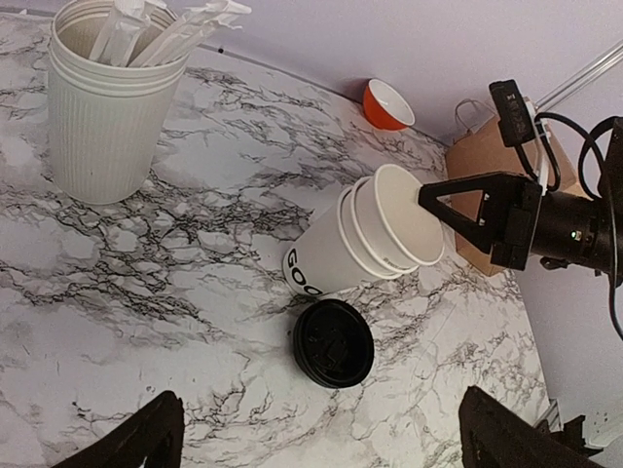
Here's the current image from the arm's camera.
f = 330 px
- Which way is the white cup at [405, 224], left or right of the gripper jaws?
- Right.
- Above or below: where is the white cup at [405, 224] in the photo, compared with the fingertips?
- Above.
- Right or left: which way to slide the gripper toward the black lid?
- Right.
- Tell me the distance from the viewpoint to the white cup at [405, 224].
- 27 cm.
